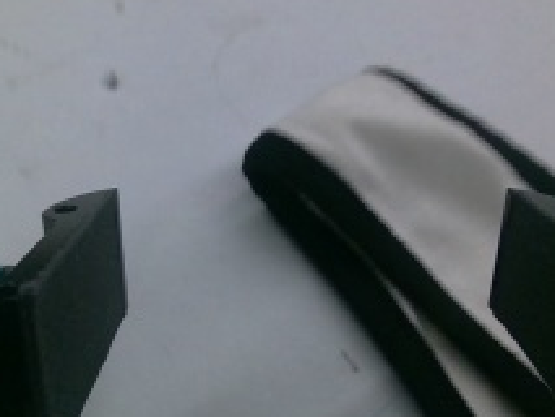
more distant: point column 332, row 178 or point column 84, row 35: point column 84, row 35
distance from camera to point column 24, row 61 (m): 0.16
camera-to-point column 14, row 136 distance (m): 0.15
estimated depth of point column 115, row 126 (m): 0.15
depth to point column 381, row 269 (m): 0.14
